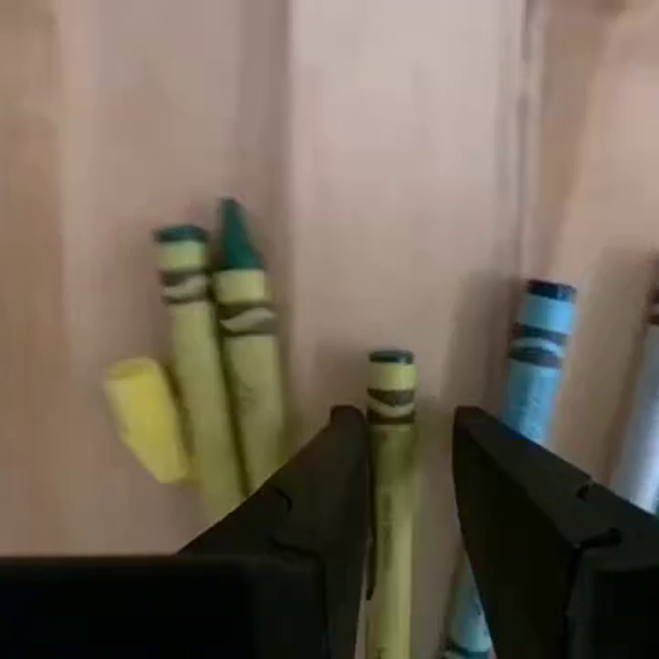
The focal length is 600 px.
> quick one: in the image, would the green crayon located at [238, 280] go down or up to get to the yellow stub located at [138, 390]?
down
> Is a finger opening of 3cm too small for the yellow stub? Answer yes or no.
No
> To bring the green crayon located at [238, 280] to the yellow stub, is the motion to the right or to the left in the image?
left
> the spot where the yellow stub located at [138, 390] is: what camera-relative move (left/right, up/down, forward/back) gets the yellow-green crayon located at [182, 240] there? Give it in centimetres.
left: 0.8; down: 2.6; forward: 0.1
